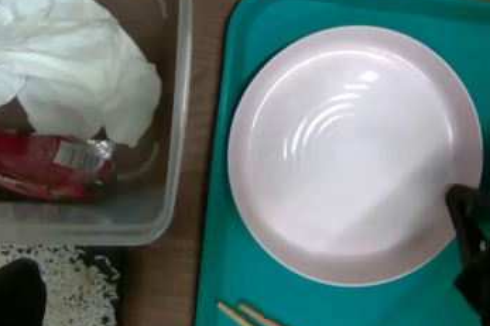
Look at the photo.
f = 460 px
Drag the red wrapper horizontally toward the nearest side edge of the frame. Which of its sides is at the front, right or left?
Left.
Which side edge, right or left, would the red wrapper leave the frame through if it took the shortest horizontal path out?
Left.
